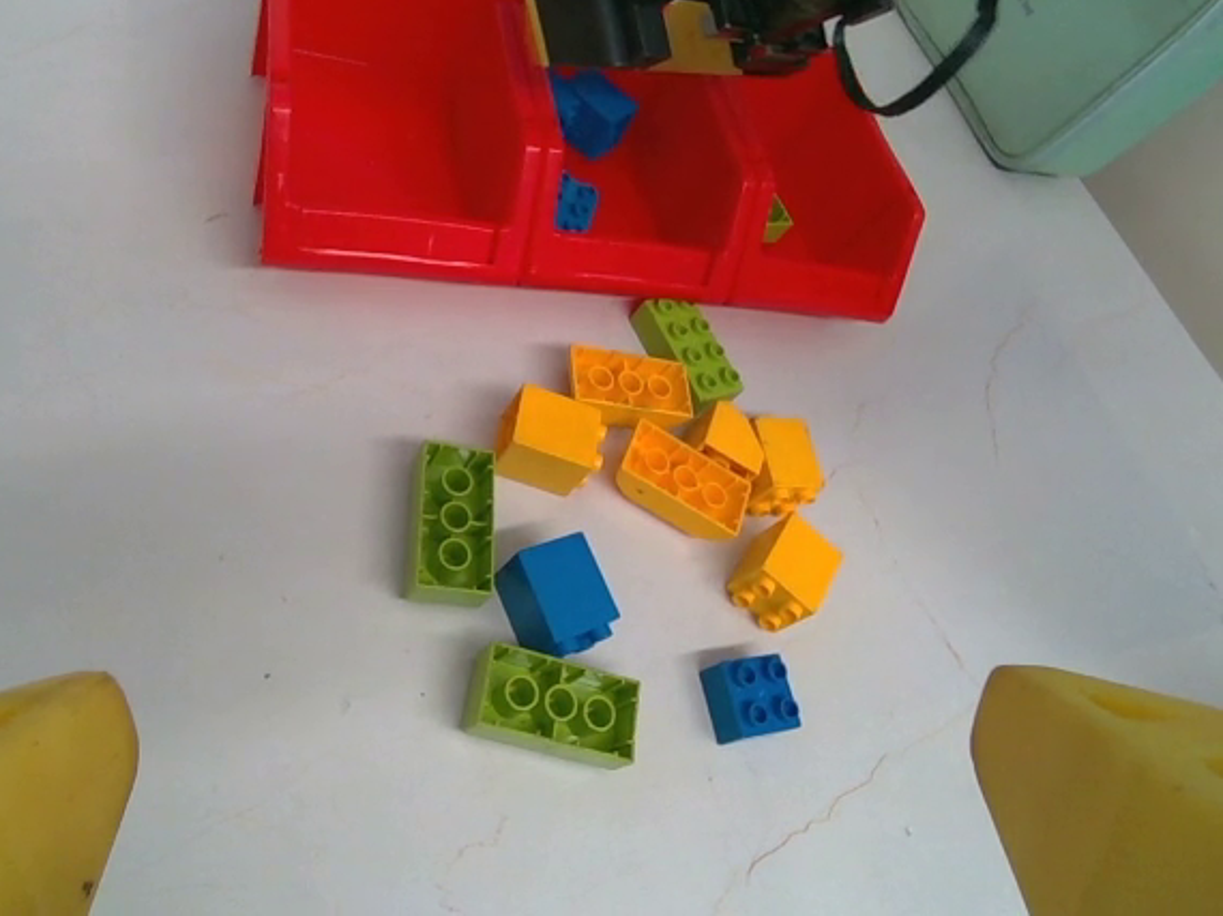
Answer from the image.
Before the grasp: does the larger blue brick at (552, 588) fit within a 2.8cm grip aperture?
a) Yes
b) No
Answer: b
